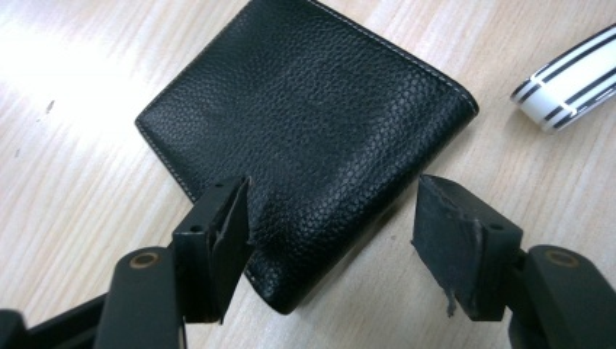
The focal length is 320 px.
In this photo, does the spot at pixel <55, 140> lie less than 40 centimetres from the point the shot was taken from? -> Yes
Report the point-to-point distance between the black leather wallet at <313, 138> and the spot at pixel <38, 19>. In centimeters, please. Leave out the unit. -> 24.6
Is the black leather wallet at <313, 138> more than 20 centimetres from where the picture was taken? -> No
Which one is less deep in the scene, the spot at pixel <156, 106> or the white striped strap at <574, 76>? -> white striped strap at <574, 76>
Say whether the spot at pixel <301, 220> is located less than 6 centimetres from the camera that shot this. -> No
Please tell me the depth of the spot at pixel <356, 21> as seen from the camera. In centimeters, please. Leave out the unit. -> 14.5
